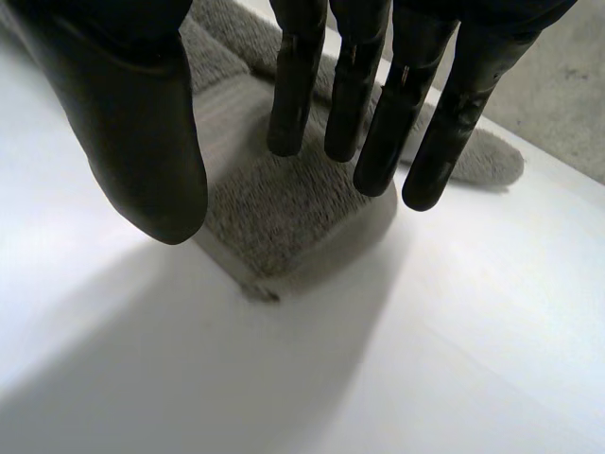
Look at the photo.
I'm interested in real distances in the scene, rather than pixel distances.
The distance from the point at (556, 69) to the point at (523, 113) is 2.8 inches.
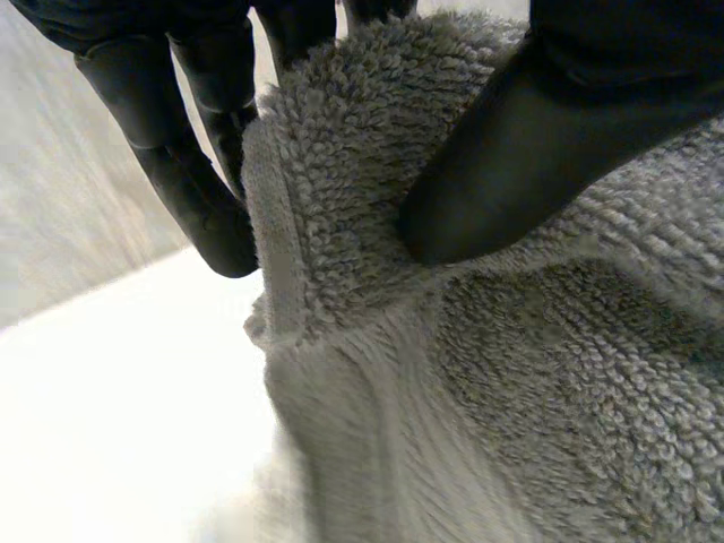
The distance from the point at (167, 244) to the point at (128, 161) is 4.5 inches.
